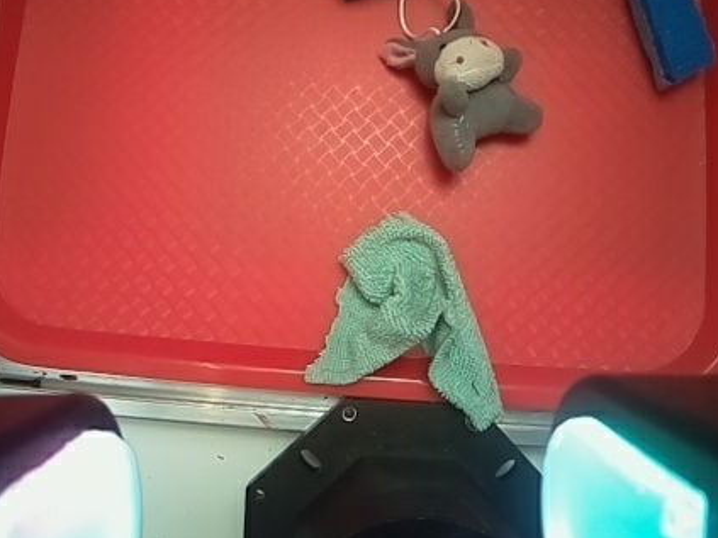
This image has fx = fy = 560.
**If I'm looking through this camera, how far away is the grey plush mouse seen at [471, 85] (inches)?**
10.8 inches.

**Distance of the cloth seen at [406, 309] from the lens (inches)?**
10.1 inches.

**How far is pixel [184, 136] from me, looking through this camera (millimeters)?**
291 millimeters.

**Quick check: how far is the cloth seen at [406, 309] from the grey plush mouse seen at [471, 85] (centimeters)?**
11.5 centimeters.

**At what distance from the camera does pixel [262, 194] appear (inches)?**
11.5 inches.

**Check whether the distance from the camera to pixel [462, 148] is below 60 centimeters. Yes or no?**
Yes.

